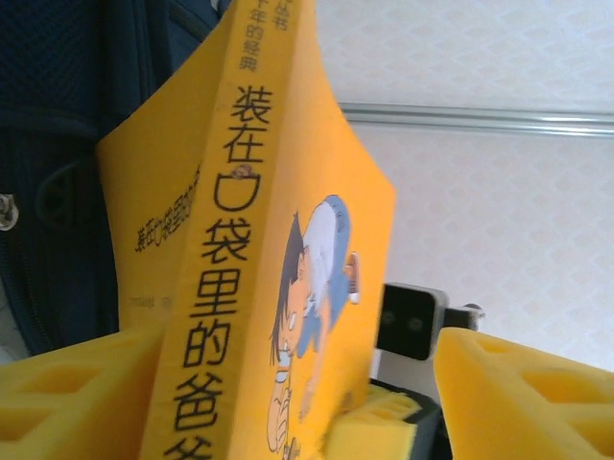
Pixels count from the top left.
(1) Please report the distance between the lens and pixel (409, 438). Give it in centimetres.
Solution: It's 11 cm away.
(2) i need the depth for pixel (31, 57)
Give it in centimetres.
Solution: The camera is 13 cm from pixel (31, 57).
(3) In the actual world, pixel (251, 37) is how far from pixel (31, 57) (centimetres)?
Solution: I get 10 cm.
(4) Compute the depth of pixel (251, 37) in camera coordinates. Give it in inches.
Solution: Depth: 3 in.
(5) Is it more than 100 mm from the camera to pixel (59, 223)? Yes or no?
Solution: Yes
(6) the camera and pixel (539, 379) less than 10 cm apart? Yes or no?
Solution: Yes
